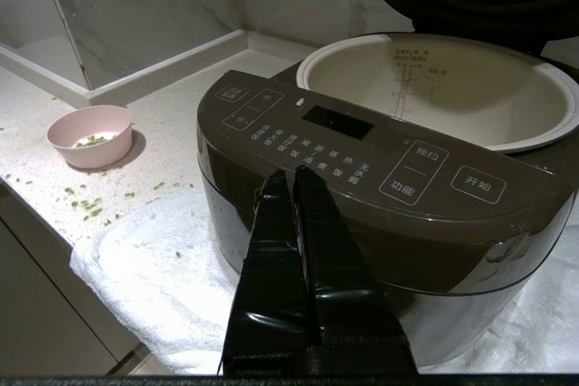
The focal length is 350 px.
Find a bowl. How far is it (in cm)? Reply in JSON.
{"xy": [95, 150], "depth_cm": 47.3}
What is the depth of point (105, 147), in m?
0.477
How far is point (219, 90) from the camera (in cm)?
24.8
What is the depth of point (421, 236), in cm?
15.5
